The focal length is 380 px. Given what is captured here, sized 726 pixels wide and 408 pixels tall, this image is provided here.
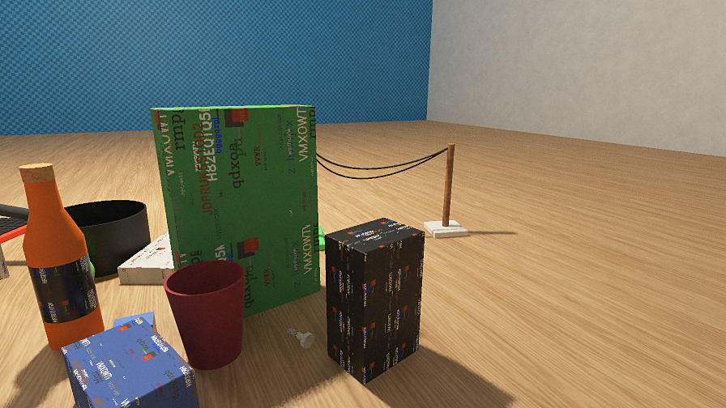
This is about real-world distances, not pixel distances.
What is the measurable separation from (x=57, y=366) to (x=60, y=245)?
0.144m

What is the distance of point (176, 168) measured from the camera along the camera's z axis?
449 millimetres

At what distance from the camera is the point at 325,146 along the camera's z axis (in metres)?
2.162

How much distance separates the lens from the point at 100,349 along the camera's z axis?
381 millimetres

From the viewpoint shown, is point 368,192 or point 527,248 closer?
point 527,248

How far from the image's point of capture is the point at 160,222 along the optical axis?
3.090ft

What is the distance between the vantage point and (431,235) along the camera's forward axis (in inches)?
34.21

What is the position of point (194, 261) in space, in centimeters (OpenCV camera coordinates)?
(-21.5, 7.3, 48.7)

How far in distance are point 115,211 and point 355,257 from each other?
0.646 metres

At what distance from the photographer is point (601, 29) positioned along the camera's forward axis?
2.363m

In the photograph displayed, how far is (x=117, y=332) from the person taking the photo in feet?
1.338

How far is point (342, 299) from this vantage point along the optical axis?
0.426 m

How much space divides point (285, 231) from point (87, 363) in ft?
0.886

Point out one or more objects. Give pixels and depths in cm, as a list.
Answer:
- bottle (58, 262): 45.3 cm
- box (373, 295): 40.4 cm
- bolt (303, 338): 48.2 cm
- cup (208, 313): 41.9 cm

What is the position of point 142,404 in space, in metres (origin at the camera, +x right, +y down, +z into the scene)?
(-0.188, 0.170, 0.325)

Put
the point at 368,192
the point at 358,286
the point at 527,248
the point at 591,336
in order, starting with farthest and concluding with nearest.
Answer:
the point at 368,192, the point at 527,248, the point at 591,336, the point at 358,286

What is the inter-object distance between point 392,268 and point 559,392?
23.0 cm

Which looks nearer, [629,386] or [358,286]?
[358,286]
